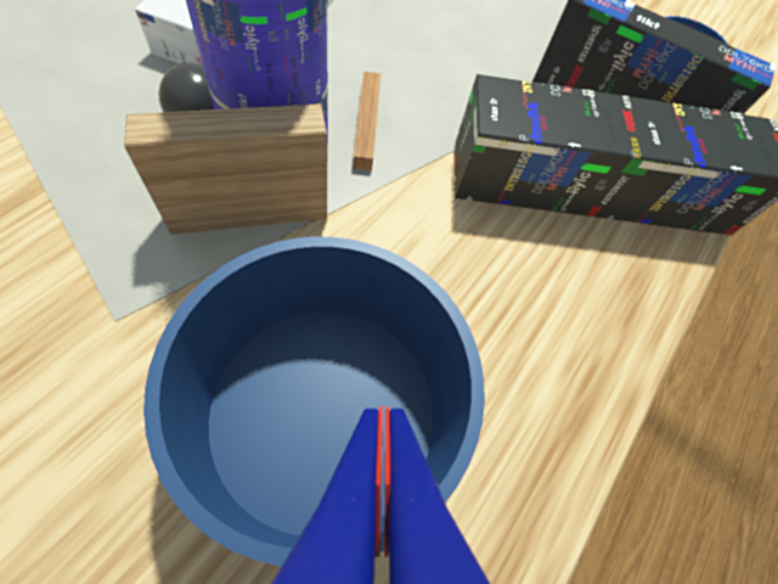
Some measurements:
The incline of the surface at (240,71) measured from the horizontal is 90 deg.
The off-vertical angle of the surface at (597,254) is 90 deg.
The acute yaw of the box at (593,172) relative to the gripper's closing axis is 4 deg.
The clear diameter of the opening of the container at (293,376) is 4.2 inches.
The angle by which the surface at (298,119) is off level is 0 deg.
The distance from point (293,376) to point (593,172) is 7.5 inches.
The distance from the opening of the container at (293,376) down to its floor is 2.1 inches.
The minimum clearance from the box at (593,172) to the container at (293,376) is 3.5 inches.
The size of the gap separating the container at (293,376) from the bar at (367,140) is 3.7 inches.
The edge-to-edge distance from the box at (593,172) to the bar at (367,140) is 2.0 inches.
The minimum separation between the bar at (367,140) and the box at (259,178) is 1.1 inches.
